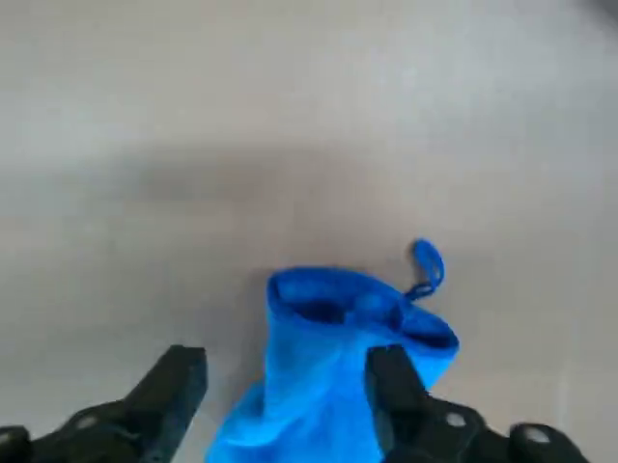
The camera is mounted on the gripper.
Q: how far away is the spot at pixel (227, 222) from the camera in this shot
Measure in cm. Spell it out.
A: twenty-one centimetres
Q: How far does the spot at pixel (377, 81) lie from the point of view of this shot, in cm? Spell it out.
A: nineteen centimetres
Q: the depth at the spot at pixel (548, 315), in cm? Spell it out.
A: twenty-two centimetres
